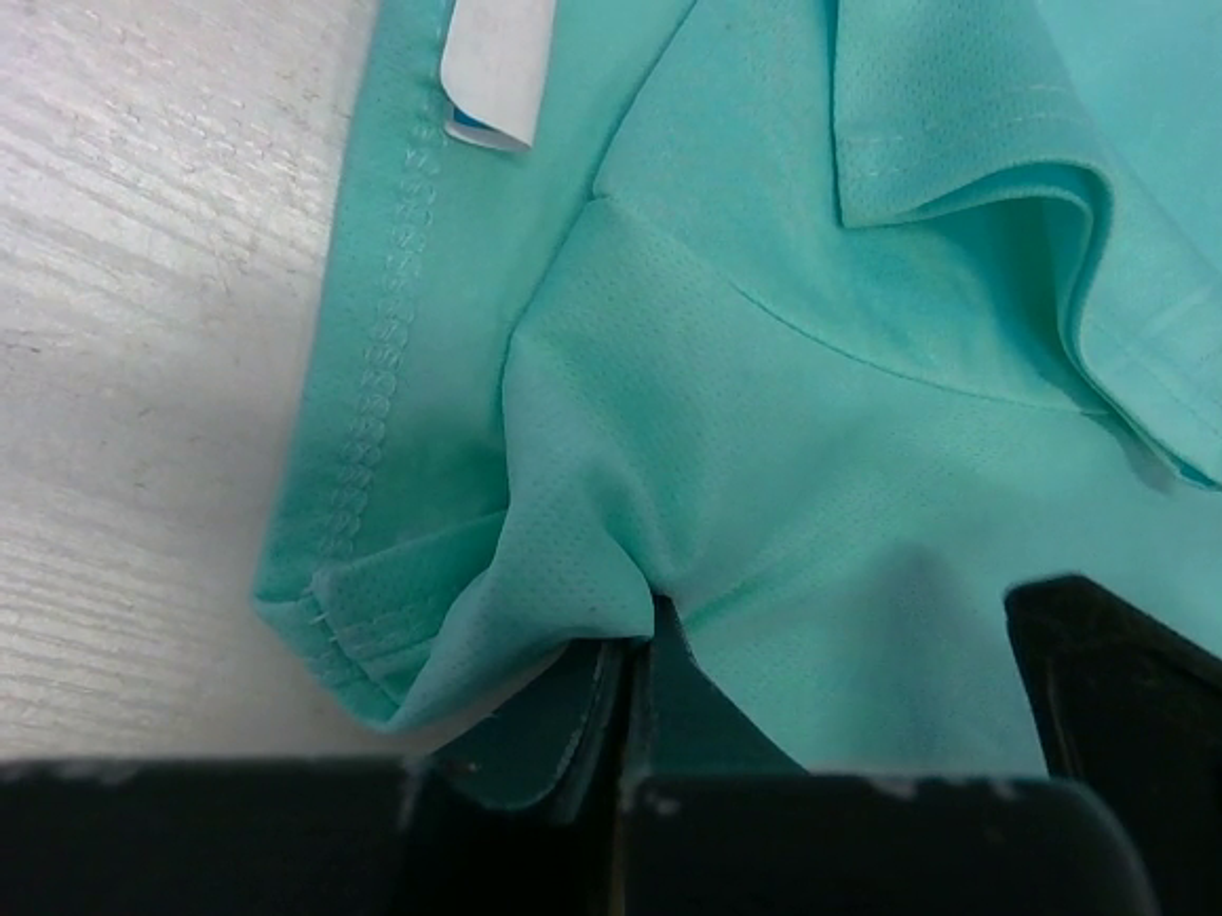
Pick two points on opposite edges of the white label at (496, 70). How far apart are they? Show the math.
Real size ~ 1.6 cm
Edge pixels: (441, 64), (546, 77)
Apparent size = sqrt((546 - 441)**2 + (77 - 64)**2) = 106 px
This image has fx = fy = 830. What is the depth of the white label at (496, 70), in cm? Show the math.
Distance from the camera = focal length * real size / apparent size = 830 * 1.6 / 106 = 12.5 cm
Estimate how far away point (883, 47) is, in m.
0.15
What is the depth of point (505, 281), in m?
0.13
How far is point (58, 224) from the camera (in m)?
0.11
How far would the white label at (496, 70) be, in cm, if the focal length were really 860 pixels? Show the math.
Distance from the camera = focal length * real size / apparent size = 860 * 1.6 / 106 = 13.0 cm
